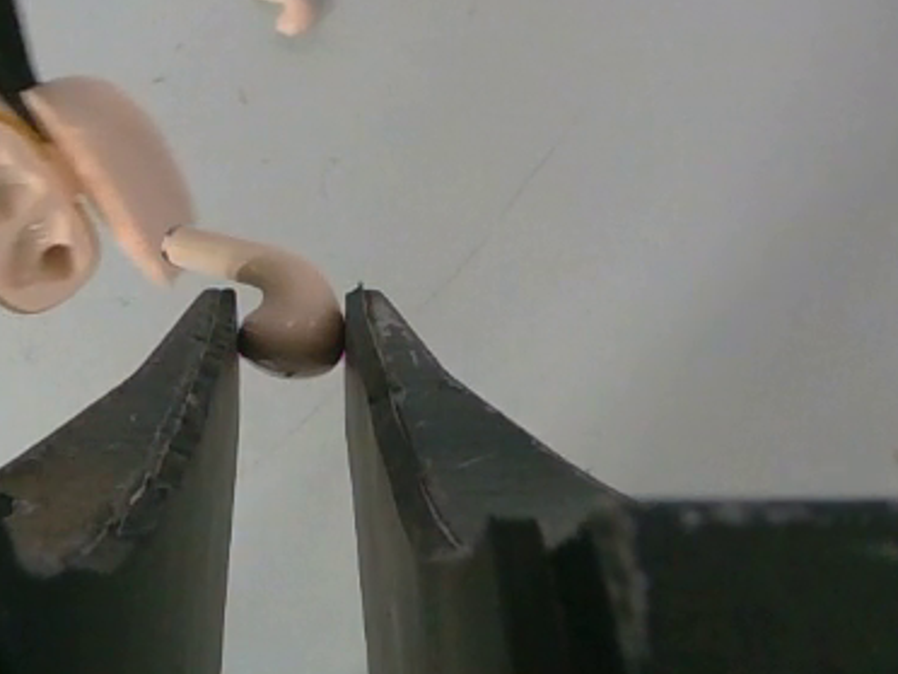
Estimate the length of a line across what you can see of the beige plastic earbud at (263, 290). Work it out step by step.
True span ≈ 2.4 cm
Endpoints: (220, 236), (325, 368)
Apparent span = √((325 − 220)² + (368 − 236)²) = 169 px
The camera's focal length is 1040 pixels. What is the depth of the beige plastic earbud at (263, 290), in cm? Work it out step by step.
Distance from the camera = focal length × true span / apparent span = 1040 × 2.4 / 169 = 14.8 cm
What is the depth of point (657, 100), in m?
0.46
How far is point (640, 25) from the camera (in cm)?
46.2
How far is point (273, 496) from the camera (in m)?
0.44
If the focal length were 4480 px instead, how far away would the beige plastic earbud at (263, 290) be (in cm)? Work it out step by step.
Distance from the camera = focal length × true span / apparent span = 4480 × 2.4 / 169 = 63.6 cm
